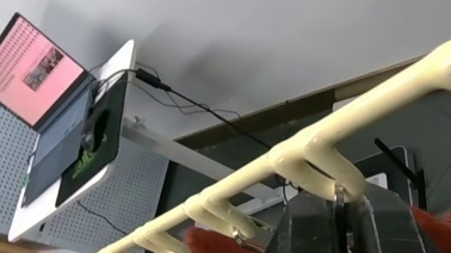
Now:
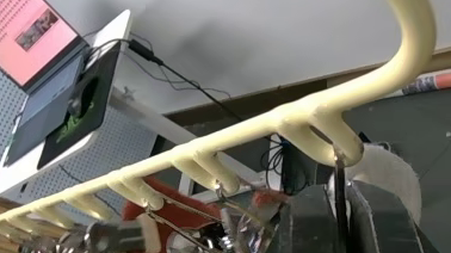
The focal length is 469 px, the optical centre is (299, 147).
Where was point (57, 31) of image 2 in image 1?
[64, 68]
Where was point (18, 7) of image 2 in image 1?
[23, 49]
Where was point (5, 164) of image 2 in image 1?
[23, 204]
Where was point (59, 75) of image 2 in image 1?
[68, 111]
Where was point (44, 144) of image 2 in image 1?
[60, 182]
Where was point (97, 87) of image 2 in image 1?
[108, 120]
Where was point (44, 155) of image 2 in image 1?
[61, 193]
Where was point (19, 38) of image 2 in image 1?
[27, 79]
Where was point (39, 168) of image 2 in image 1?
[58, 206]
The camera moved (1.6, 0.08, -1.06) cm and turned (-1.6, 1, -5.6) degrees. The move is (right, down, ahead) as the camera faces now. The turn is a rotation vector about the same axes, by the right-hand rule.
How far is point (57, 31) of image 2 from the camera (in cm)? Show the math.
Match in image 1: (64, 68)
Lens distortion: small
With the camera's turn undone = (64, 68) rotated by (1.6, -1, 5.6) degrees = (62, 30)
Disparity in x = 62 − 57 = 5 px, too small to triangulate
Depth ≈ 118.6 cm
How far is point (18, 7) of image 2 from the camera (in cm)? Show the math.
Match in image 1: (23, 49)
Lens distortion: small
With the camera's turn undone = (23, 49) rotated by (1.6, -1, 5.6) degrees = (22, 7)
Disparity in x = 22 − 18 = 4 px, too small to triangulate
Depth ≈ 115.8 cm
